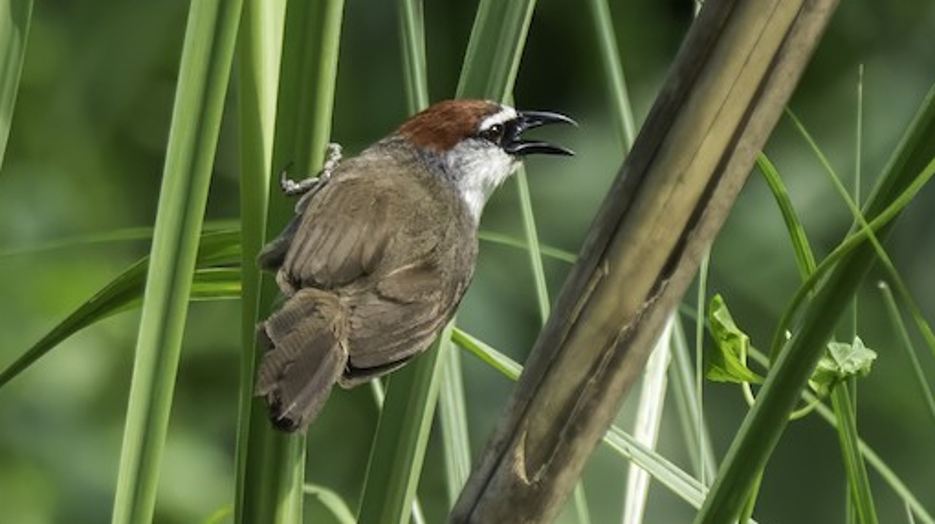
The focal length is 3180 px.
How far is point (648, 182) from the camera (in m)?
0.561
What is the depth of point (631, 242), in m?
0.563
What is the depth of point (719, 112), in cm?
55.8
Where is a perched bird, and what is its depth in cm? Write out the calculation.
Pixel: (385, 251)
Endpoints: (266, 413), (495, 105)
Size in the image = √((495 - 266)² + (413 - 105)²) = 384 px
True size ≈ 10.2 cm
Distance from the camera = focal length · true size / size in the image = 3180 · 10.2 / 384 = 84.5 cm
